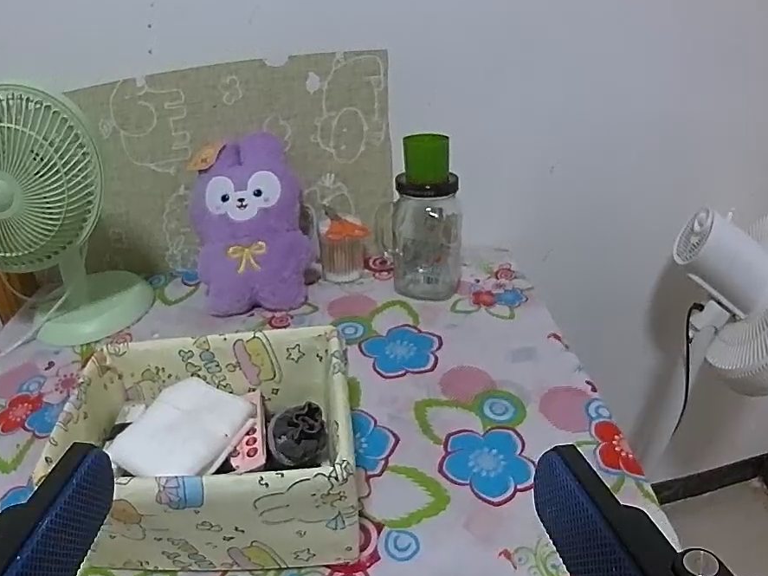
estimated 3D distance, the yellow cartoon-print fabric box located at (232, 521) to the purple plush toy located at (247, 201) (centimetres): 40.9
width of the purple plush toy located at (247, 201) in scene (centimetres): 12.3
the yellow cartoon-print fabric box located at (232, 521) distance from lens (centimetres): 28.7
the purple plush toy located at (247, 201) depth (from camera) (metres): 0.613
